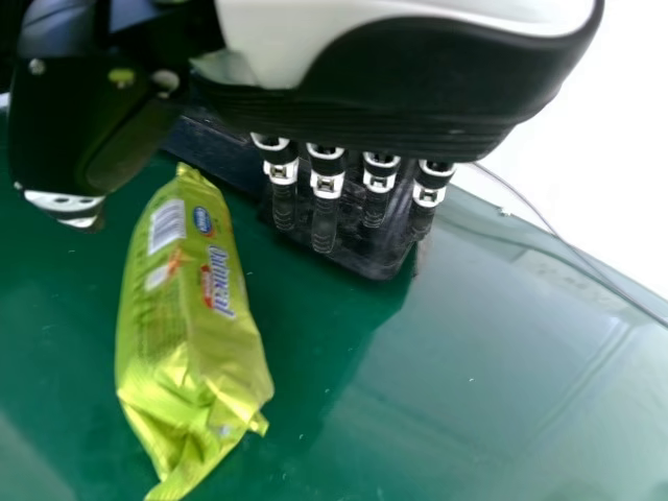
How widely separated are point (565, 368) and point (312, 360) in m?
0.211

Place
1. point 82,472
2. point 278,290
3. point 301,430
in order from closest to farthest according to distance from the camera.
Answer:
point 82,472
point 301,430
point 278,290

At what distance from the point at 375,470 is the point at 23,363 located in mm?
157

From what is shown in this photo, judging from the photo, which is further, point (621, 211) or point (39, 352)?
point (621, 211)

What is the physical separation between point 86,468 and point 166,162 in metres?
0.257

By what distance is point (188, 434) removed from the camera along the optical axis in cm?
11.4

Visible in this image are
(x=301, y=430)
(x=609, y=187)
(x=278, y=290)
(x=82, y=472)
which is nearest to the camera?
(x=82, y=472)

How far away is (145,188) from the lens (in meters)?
0.256

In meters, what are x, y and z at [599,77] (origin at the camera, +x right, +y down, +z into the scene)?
(0.370, -0.261, 0.512)

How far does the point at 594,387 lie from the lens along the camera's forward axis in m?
0.272

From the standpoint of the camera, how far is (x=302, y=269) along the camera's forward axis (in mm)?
258

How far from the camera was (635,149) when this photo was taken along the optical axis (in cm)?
53.0

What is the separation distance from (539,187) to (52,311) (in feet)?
2.101

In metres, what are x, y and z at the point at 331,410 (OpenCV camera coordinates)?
(-0.015, 0.078, 0.173)

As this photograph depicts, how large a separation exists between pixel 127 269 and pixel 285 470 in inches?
4.17

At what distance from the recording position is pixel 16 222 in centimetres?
17.4

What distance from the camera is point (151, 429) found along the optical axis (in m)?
0.108

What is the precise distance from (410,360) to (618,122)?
0.549m

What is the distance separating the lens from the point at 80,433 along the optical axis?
4.36 inches

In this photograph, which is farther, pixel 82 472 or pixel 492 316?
pixel 492 316

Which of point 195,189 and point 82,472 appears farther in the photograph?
point 195,189

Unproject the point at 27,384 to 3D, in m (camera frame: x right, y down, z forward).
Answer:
(-0.132, 0.055, 0.113)

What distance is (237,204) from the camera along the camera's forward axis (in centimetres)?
29.5
